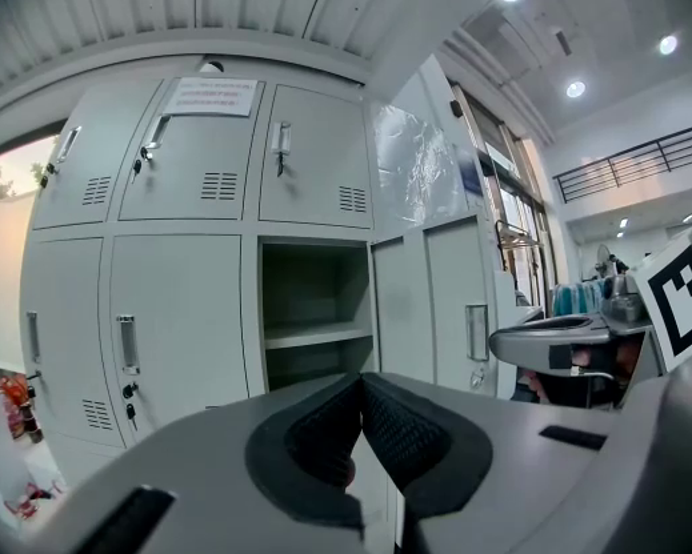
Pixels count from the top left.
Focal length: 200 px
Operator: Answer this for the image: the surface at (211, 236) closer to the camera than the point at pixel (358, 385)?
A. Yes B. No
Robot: B
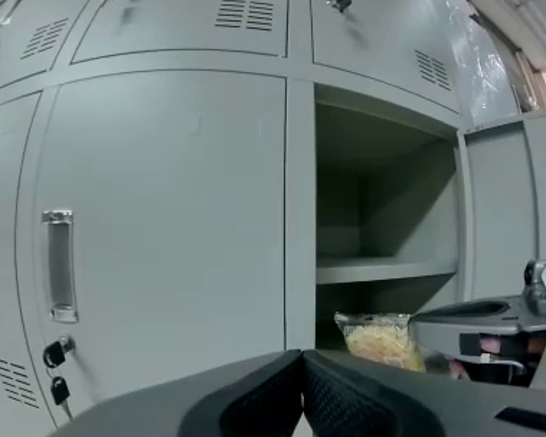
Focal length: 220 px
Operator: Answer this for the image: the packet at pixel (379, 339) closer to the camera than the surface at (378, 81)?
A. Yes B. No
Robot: A
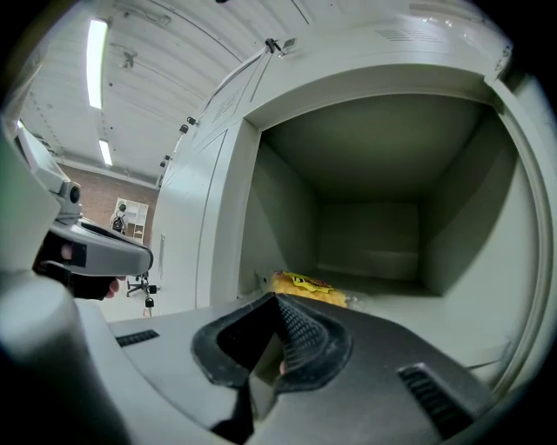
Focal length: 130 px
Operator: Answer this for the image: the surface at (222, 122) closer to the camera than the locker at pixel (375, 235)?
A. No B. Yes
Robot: B
